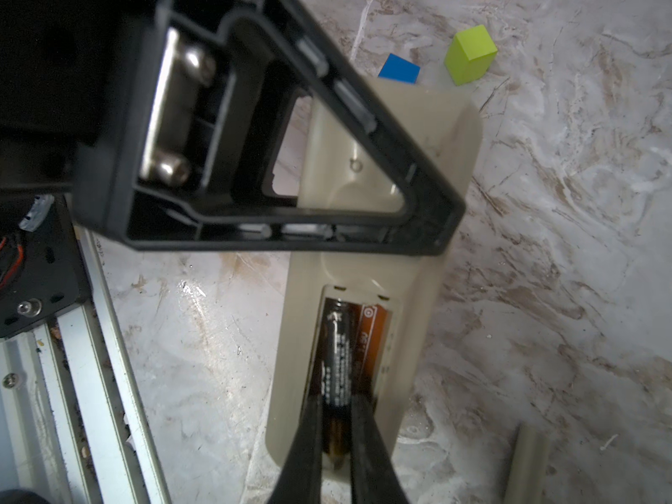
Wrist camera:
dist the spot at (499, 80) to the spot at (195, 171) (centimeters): 33
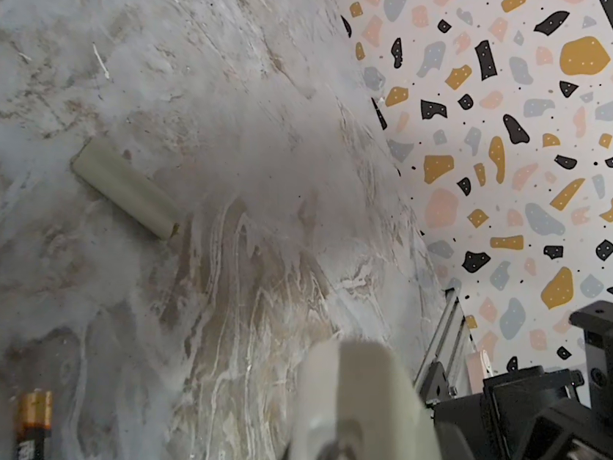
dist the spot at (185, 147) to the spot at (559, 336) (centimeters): 66
